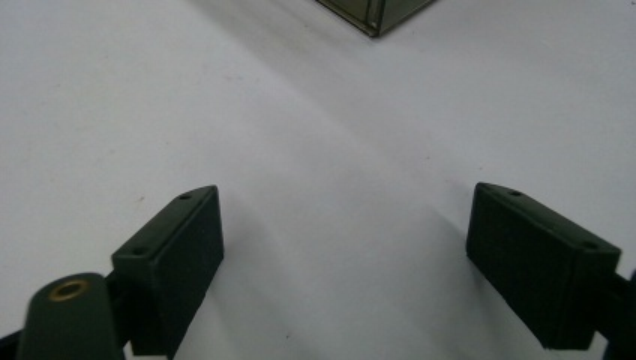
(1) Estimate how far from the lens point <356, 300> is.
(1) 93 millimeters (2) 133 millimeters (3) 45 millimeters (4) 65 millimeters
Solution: 1
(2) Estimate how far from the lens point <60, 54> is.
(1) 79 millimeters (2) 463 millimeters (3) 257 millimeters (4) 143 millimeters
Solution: 4
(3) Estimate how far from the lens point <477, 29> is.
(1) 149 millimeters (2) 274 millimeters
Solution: 1
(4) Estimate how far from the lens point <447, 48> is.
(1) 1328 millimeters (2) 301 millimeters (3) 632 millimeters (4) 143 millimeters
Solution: 4
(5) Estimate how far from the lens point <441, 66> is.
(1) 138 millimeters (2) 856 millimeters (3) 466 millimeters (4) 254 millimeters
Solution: 1
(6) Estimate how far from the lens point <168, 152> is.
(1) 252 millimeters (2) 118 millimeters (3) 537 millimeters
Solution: 2
